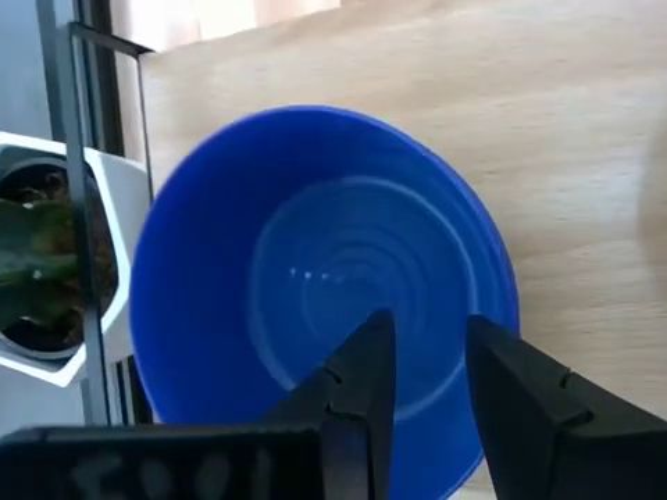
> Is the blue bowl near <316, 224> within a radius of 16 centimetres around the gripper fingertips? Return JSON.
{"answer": true}
